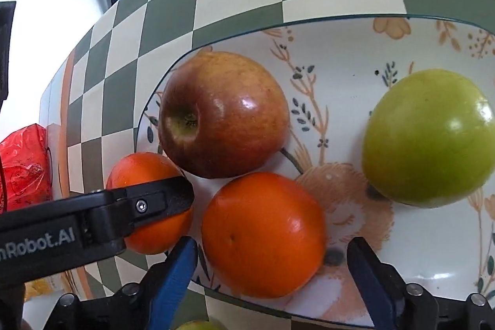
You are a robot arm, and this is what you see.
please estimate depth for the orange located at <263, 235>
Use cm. 8.8 centimeters
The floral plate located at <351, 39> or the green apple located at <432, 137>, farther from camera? The floral plate
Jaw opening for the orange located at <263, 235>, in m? 0.056 meters
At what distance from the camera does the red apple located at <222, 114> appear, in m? 0.088 meters
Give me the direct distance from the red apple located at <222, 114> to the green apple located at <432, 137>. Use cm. 7.5 centimeters
